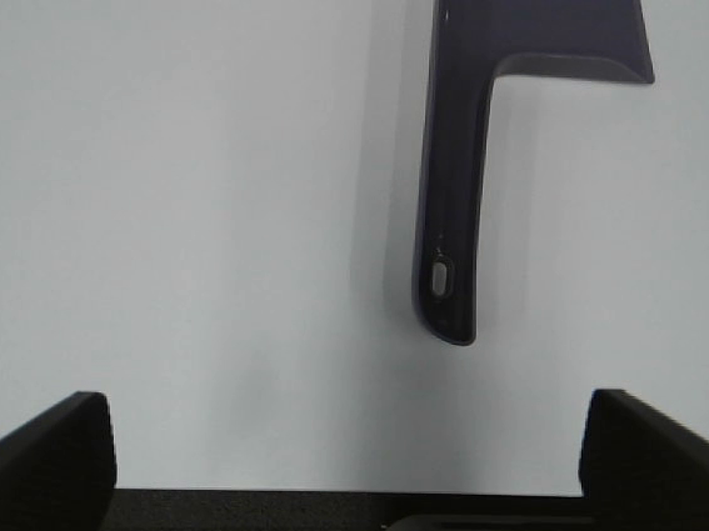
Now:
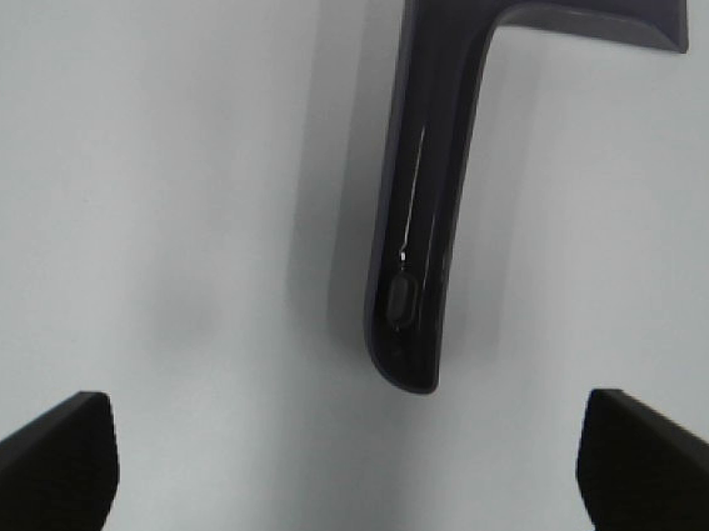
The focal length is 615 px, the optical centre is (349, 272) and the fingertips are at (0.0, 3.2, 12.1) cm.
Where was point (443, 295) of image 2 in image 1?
[474, 274]
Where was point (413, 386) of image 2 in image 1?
[456, 340]
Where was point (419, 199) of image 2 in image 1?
[449, 206]
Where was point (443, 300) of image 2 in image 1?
[474, 277]
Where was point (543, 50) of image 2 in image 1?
[538, 92]
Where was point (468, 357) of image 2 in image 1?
[501, 327]
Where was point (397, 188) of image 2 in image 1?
[430, 198]
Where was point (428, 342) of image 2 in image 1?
[465, 307]
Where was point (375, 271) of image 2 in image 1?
[418, 259]
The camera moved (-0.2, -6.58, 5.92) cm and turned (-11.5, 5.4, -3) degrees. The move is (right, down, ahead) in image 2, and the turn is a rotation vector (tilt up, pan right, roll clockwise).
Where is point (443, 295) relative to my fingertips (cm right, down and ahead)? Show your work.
In image 1: (474, 274)
Lens distortion: small
Corrected for the turn = (474, 274) rotated by (11.5, -5.4, 3) degrees = (419, 155)
Disparity in y = 155 - 295 = -140 px
Pixels from centre = 155 - 272 = -117 px
Depth = (focal length * move down - pixels from centre * move ahead) / disparity = (615 * (-6.58) - (-117) * 5.92) / (-140) = (-4046.7 - (-692.64)) / (-140) = -3354.06 / (-140) = 24.0 cm
Right of the camera = (x - centre x) * depth / focal length = (443 - 349) * 24.0 / 615 = 3.7 cm
Down from the camera = (y - centre y) * depth / focal length = (295 - 272) * 24.0 / 615 = 0.9 cm
From the fingertips = (right, down, depth) - fingertips = (3.7, 0.9, 24.0) - (0.0, 3.2, 12.1) = (3.7, -2.3, 11.9) cm
If I closed now, would that point be between the fingertips? no
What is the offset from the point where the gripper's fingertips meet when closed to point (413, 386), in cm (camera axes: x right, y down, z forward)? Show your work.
In image 1: (456, 340)
Lens distortion: small
Corrected for the turn = (456, 340) rotated by (11.5, -5.4, 3) degrees = (396, 220)
Disparity in y = 220 - 386 = -166 px
Pixels from centre = 220 - 272 = -52 px
Depth = (focal length * move down - pixels from centre * move ahead) / disparity = (615 * (-6.58) - (-52) * 5.92) / (-166) = (-4046.7 - (-307.84)) / (-166) = -3738.86 / (-166) = 22.5 cm
Right of the camera = (x - centre x) * depth / focal length = (413 - 349) * 22.5 / 615 = 2.3 cm
Down from the camera = (y - centre y) * depth / focal length = (386 - 272) * 22.5 / 615 = 4.2 cm
From the fingertips = (right, down, depth) - fingertips = (2.3, 4.2, 22.5) - (0.0, 3.2, 12.1) = (2.3, 1.0, 10.4) cm
If I closed now, would that point be between the fingertips? no
